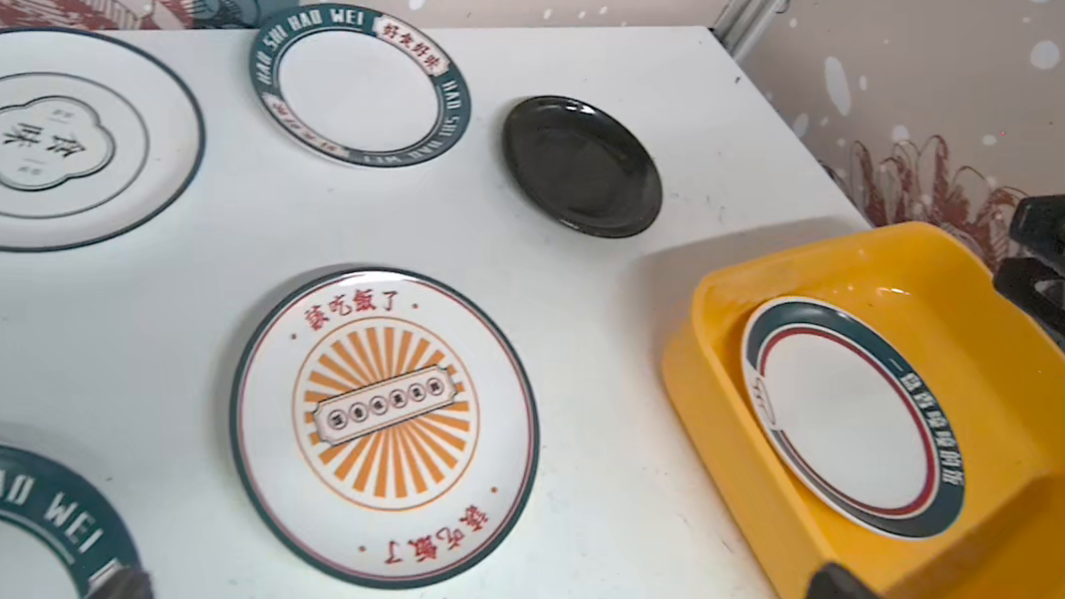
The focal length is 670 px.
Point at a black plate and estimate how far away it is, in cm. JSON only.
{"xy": [582, 166], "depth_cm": 59.4}
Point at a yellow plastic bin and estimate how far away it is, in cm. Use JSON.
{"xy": [987, 586], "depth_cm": 44.5}
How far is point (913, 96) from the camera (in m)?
0.708
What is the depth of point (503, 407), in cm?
42.4
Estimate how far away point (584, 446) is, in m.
0.436
